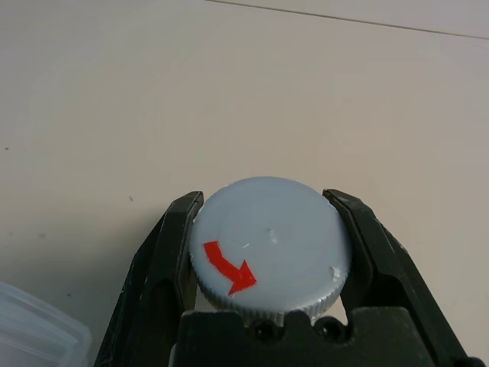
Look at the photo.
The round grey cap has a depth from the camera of 91 millimeters.
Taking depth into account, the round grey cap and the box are 105 millimeters apart.
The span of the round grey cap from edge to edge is 51 millimeters.
